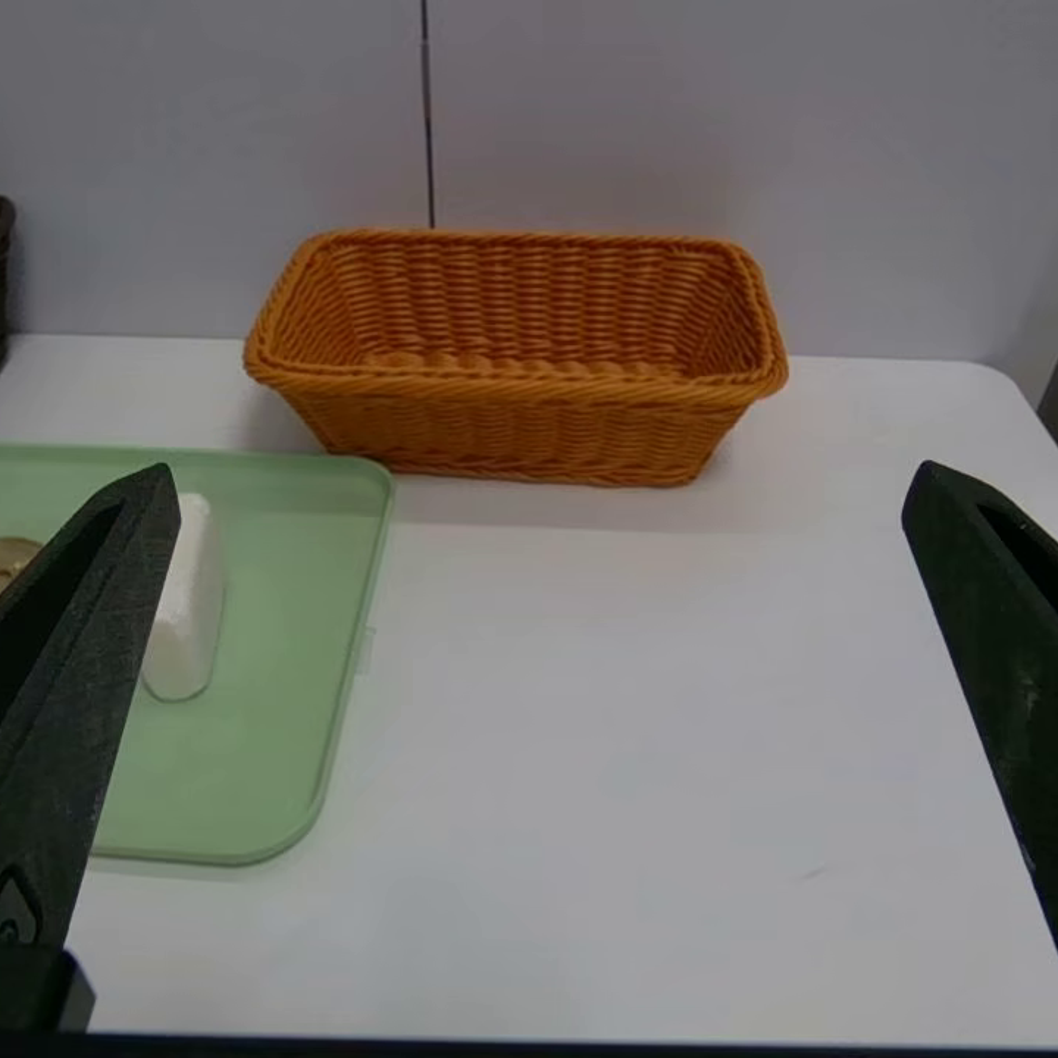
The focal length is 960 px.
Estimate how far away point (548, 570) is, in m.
0.509
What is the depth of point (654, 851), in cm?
38.0
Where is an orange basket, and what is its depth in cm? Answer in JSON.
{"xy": [419, 387], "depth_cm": 49.2}
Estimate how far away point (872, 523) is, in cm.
52.9
